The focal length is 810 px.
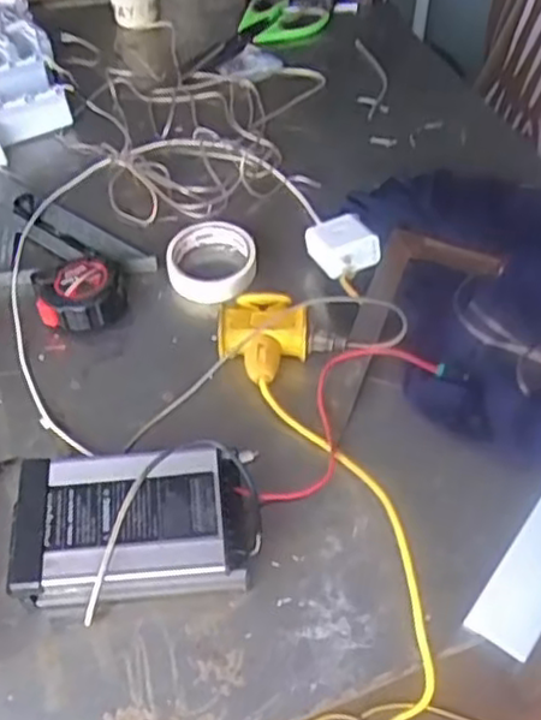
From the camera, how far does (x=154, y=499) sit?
63.0cm

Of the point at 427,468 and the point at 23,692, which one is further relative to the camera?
the point at 427,468

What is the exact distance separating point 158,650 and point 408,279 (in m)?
0.424

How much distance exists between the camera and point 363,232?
819 mm

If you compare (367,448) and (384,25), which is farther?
(384,25)

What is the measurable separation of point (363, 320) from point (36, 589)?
0.366m

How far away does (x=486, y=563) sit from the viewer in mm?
647

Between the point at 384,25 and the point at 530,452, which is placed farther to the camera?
the point at 384,25

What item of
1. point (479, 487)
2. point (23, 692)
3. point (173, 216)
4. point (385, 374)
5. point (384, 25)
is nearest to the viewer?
point (23, 692)

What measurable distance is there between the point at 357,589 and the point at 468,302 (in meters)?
0.300

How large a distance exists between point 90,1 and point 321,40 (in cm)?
39.6

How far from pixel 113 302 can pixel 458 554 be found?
1.306 ft

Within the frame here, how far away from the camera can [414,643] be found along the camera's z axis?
0.607 metres

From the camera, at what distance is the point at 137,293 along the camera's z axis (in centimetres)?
83.9

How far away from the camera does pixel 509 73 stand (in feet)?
5.990

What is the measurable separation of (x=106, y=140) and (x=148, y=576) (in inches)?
23.65

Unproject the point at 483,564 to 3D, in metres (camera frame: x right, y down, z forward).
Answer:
(0.168, 0.162, 0.647)

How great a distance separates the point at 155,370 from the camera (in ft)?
2.545

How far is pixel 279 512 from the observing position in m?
0.672

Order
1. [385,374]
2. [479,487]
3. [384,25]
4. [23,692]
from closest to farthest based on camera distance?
[23,692] < [479,487] < [385,374] < [384,25]

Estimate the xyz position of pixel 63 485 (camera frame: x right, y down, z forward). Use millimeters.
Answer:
(-166, 100, 638)

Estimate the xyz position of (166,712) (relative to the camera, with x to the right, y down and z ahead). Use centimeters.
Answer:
(-7.5, 25.4, 57.3)

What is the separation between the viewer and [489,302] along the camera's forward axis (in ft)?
2.561
